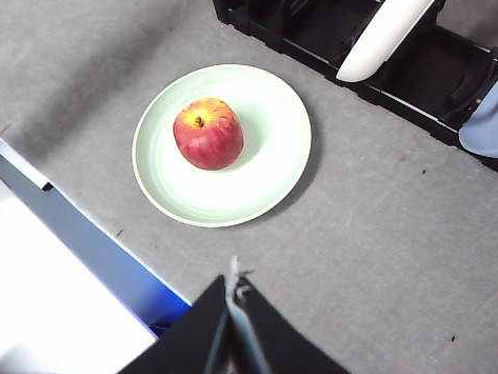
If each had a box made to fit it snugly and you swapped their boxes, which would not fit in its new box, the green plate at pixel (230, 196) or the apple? the green plate
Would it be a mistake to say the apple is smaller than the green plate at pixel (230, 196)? no
